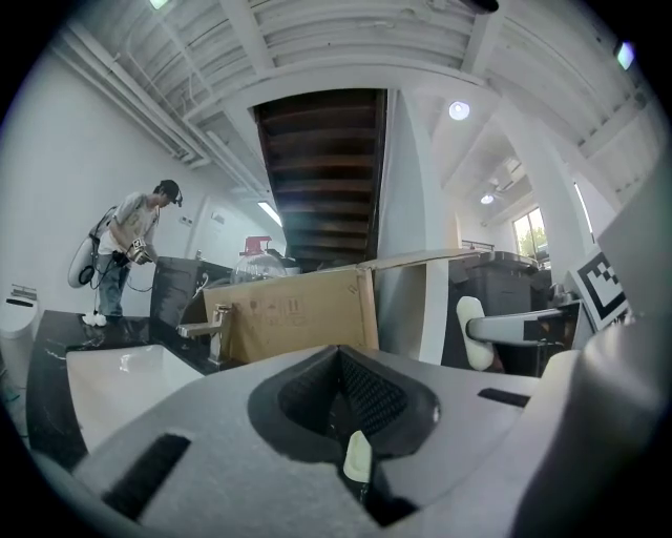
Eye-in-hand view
direct distance the surface at (450, 349)–the surface at (269, 168): 2287 millimeters
point-to-point distance the surface at (238, 165)–the surface at (424, 325): 2745 millimeters
the surface at (269, 168) depth (from camera): 1616 millimeters
more distant of the surface at (273, 305) / the surface at (424, 325): the surface at (424, 325)
proximity winner the surface at (378, 368) vs the surface at (450, 349): the surface at (378, 368)
